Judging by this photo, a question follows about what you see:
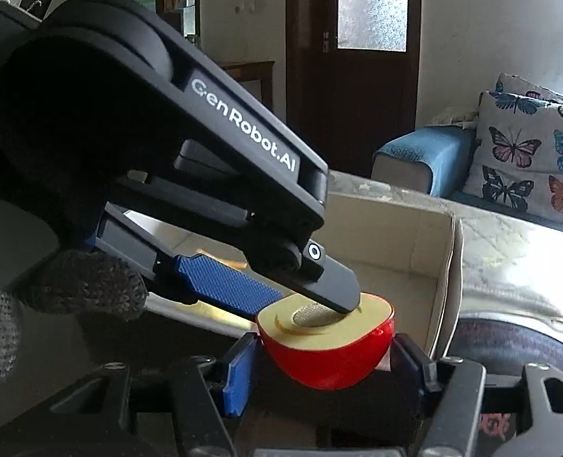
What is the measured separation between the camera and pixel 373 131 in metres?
2.26

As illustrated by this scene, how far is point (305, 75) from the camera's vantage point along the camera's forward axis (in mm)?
2357

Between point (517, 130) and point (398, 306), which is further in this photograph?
point (517, 130)

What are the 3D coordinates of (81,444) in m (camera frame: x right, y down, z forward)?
(-0.036, 0.037, 0.055)

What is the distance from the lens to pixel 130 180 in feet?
0.33

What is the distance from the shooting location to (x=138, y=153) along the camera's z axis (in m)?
0.09

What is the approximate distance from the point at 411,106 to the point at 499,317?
185.3cm

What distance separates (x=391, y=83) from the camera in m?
2.10

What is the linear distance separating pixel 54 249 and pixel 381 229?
297 millimetres

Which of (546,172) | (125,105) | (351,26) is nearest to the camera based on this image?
(125,105)

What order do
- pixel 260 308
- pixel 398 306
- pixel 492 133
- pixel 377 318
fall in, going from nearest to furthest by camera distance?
pixel 377 318, pixel 260 308, pixel 398 306, pixel 492 133

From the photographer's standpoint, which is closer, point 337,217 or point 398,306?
point 398,306

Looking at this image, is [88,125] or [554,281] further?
[554,281]

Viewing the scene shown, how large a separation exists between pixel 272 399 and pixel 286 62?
7.788ft

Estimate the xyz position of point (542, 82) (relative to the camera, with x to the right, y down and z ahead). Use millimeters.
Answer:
(1174, -695, 1437)

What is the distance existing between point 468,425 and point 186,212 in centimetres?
8.8

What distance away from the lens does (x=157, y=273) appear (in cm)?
15.5

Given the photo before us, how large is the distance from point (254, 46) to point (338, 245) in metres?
2.37

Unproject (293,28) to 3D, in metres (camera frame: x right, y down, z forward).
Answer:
(0.047, -1.221, 2.196)

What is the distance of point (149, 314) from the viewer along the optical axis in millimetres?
232

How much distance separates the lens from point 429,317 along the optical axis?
301 millimetres

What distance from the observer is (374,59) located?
7.007 ft

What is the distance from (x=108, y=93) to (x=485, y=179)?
1.52m
